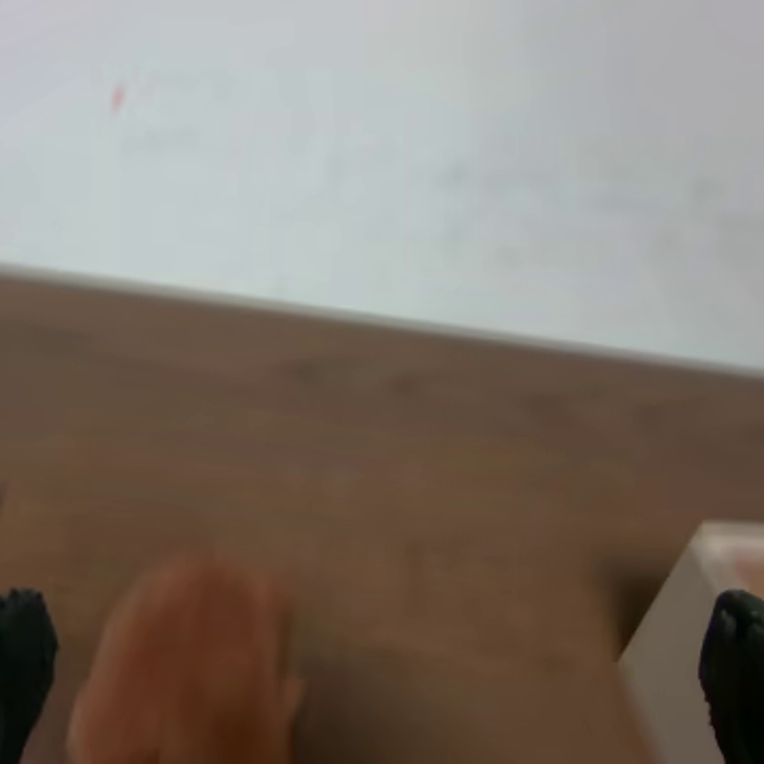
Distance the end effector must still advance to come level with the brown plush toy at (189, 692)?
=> 4.1 inches
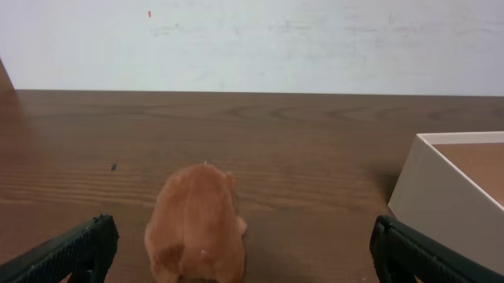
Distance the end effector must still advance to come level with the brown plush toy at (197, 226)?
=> 3.5 inches
